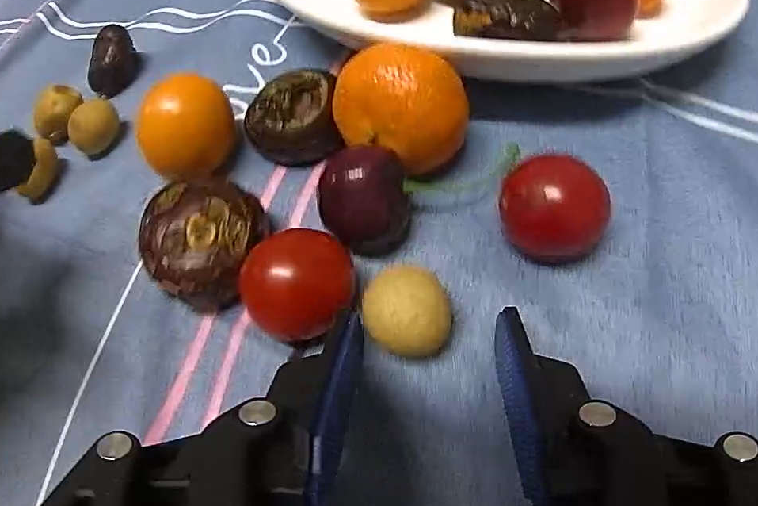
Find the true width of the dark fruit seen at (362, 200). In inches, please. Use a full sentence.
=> For the dark fruit seen at (362, 200), the width is 1.0 in.
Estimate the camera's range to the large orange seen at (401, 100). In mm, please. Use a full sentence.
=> The camera is separated from the large orange seen at (401, 100) by 140 mm.
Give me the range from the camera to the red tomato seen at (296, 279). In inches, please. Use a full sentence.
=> Along the camera's viewing axis, the red tomato seen at (296, 279) is 4.5 in out.
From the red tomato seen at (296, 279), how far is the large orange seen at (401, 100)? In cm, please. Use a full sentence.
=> Measured in 3D, the distance from the red tomato seen at (296, 279) to the large orange seen at (401, 100) is 6.0 cm.
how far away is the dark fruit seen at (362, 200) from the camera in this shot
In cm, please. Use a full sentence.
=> The estimated depth of the dark fruit seen at (362, 200) from the camera is 13.1 cm.
